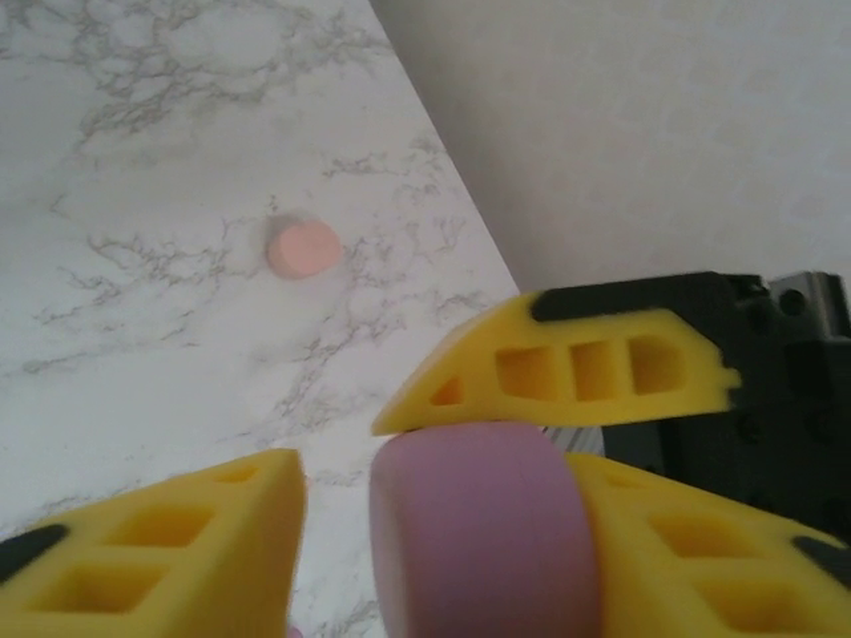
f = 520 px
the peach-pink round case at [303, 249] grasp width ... 42 mm
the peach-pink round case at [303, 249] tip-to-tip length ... 59 mm
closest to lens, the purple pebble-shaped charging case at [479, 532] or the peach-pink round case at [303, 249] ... the purple pebble-shaped charging case
